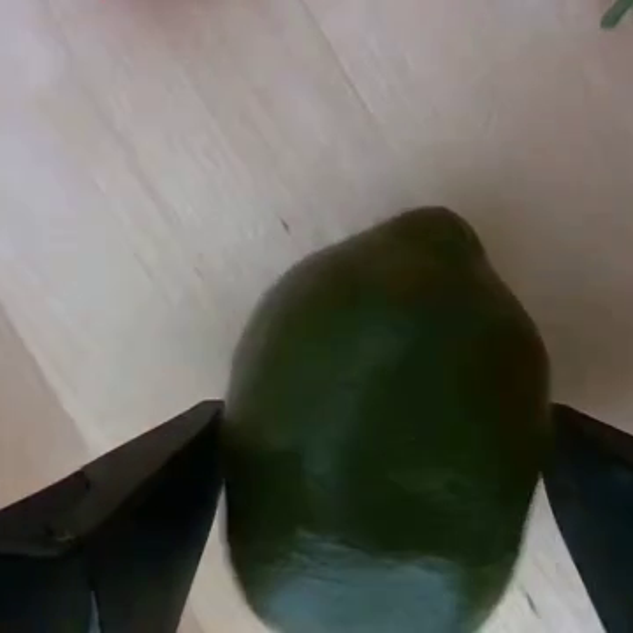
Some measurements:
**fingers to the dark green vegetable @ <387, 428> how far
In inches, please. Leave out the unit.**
1.3

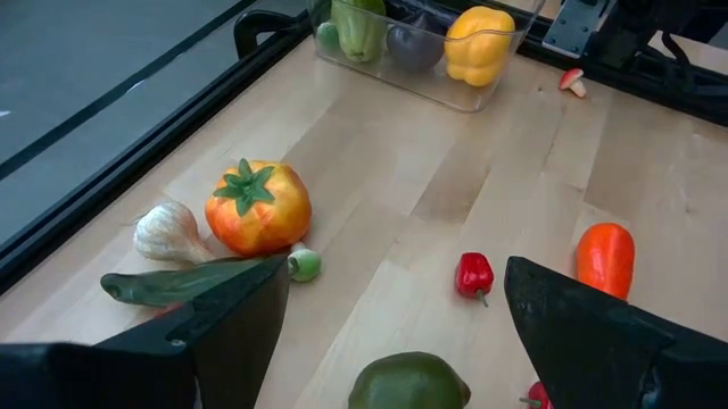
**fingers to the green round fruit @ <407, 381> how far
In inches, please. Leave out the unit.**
5.7

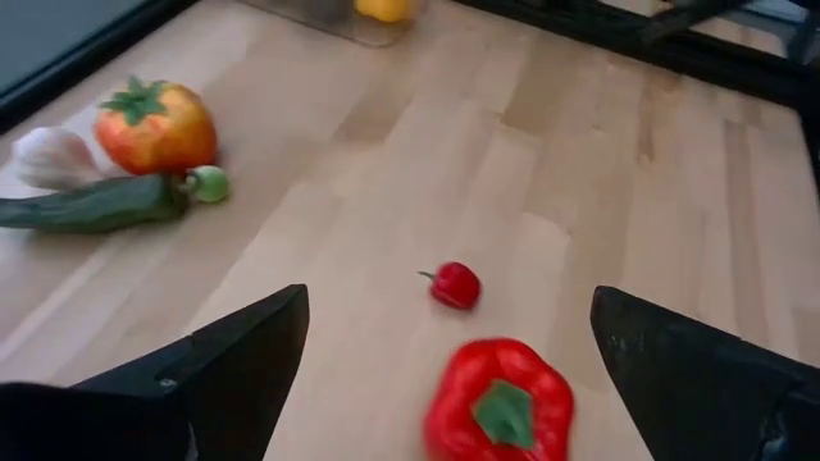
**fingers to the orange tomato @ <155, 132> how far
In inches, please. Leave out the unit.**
11.3

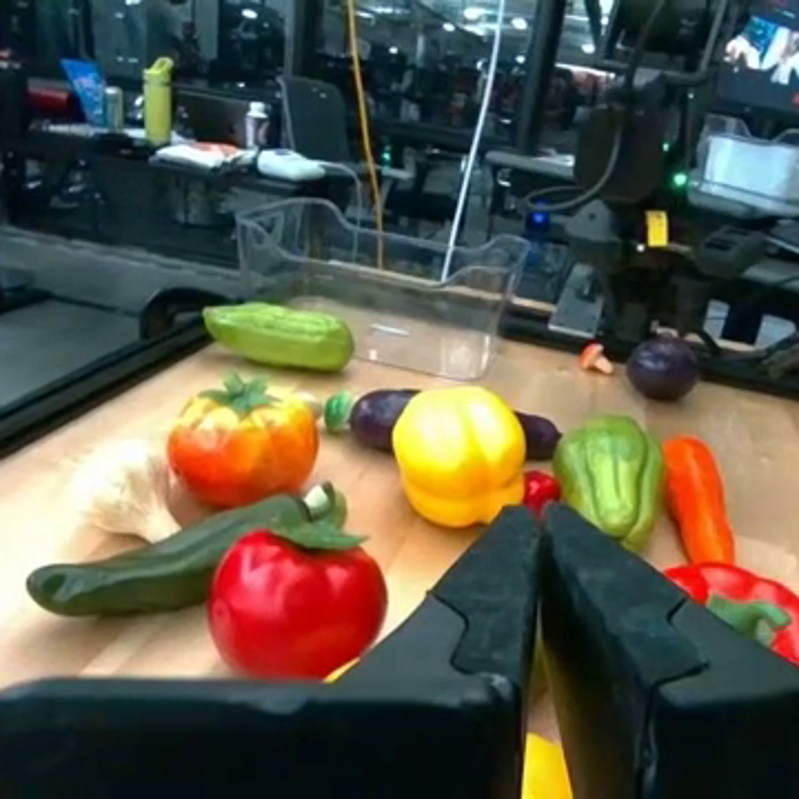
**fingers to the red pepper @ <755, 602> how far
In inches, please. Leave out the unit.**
7.8

